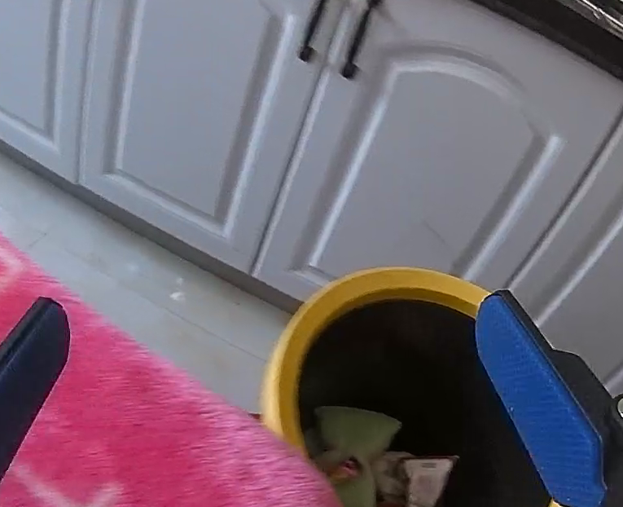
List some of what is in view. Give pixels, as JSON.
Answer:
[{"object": "pink blanket", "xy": [72, 383]}]

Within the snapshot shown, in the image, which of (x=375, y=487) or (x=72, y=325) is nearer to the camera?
(x=72, y=325)

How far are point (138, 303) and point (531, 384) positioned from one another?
35.73 inches

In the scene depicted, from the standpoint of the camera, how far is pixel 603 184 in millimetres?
607

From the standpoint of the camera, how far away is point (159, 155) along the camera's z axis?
81.7 cm

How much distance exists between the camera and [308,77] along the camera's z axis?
25.64 inches

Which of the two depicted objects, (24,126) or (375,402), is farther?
(24,126)

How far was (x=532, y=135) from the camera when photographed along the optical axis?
23.67 inches

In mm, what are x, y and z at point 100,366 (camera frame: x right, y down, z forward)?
(-101, 58, 226)

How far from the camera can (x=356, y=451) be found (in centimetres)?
47.3

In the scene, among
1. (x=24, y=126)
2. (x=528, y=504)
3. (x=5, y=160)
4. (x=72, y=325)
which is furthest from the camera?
(x=5, y=160)

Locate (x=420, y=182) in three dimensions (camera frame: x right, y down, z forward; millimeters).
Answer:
(156, -97, 698)

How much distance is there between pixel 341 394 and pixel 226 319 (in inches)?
19.21

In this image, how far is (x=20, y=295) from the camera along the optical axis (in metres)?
0.234

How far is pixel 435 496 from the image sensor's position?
43.8 cm

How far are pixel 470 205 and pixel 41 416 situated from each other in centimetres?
62.2

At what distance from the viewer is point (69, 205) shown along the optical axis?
1.004 m

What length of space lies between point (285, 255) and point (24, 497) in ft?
2.315
